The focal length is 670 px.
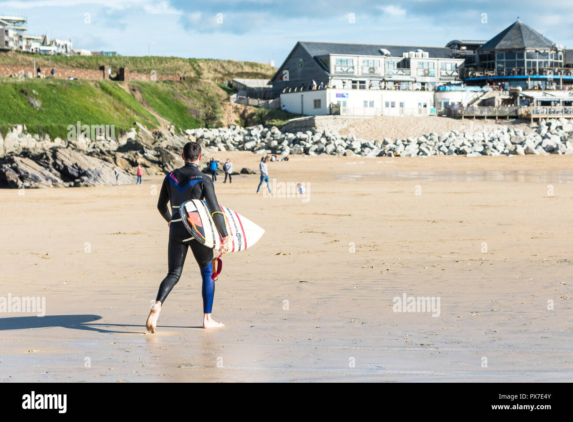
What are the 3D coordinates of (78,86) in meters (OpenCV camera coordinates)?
(-18.82, -11.27, 60.66)

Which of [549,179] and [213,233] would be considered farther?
[549,179]

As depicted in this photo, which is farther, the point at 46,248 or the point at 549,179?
the point at 549,179

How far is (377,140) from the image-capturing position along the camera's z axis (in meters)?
53.4

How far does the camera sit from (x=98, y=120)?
54906 mm

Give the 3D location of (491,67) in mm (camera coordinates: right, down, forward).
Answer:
(22800, -16001, 74750)

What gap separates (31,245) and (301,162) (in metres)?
30.3

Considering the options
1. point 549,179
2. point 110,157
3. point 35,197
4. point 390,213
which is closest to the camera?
point 390,213

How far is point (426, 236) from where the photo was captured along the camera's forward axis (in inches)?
543

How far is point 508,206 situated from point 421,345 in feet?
45.7

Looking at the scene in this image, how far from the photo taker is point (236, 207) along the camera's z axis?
21.2 meters

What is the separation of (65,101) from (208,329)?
53.6 m

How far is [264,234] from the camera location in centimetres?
1490

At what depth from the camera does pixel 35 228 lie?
1612cm

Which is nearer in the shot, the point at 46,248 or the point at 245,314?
the point at 245,314

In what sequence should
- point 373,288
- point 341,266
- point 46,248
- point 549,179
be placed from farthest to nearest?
point 549,179
point 46,248
point 341,266
point 373,288

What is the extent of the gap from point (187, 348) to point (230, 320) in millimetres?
1209

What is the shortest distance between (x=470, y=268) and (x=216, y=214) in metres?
4.90

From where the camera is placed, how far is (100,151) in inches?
1531

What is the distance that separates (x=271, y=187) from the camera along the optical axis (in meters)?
28.6

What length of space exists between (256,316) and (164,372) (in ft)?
7.34

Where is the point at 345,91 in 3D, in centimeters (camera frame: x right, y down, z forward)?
(555, -1131, 6334)

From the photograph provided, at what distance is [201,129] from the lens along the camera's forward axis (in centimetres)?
6062
